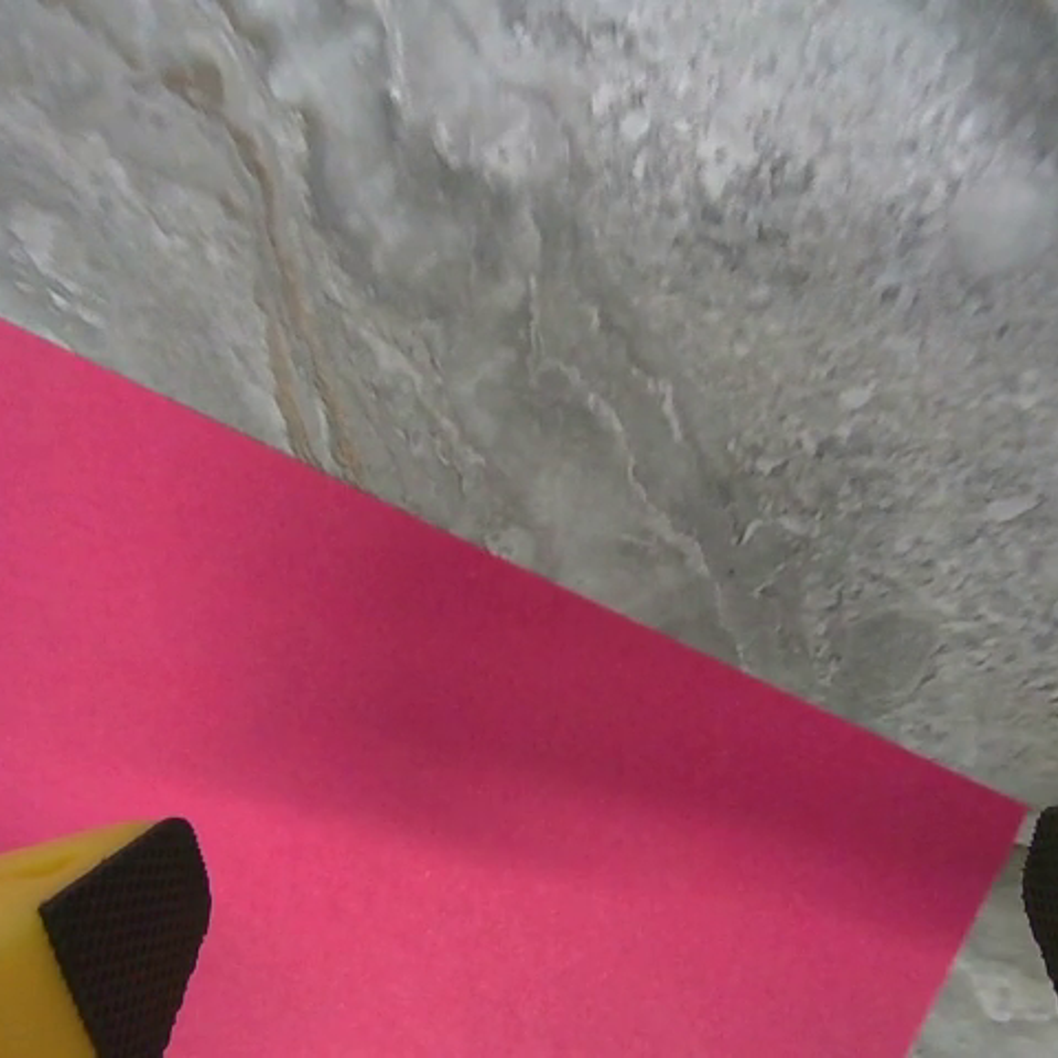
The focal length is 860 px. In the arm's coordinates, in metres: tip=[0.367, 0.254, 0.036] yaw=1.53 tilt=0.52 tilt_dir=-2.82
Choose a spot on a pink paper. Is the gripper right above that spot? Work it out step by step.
Pink paper: at (503, 825)
Spot straight below the gripper: (646, 804)
Gap right in the picture ≈ -0.020 m
Gap up in the picture ≈ -0.004 m
Picture right, in the arm's axes = (cos(yaw), sin(yaw)) = (cos(1.53), sin(1.53)) = (0.041, 0.999)
Picture up, in the arm's axes = (-sin(yaw), cos(yaw)) = (-0.999, 0.041)
Move = gap right × picture right + gap up × picture up = -0.020 × (0.041, 0.999) + (-0.004) × (-0.999, 0.041) = (0.003, -0.020) m
Goal = tip + move = (0.367, 0.254) + (0.003, -0.020) = (0.370, 0.234) m
Distance to move = √(0.003² + (-0.020)²) = 0.02022 m
Lined up (within 0.02 m)? 0.02022 ≥ 0.02, so no
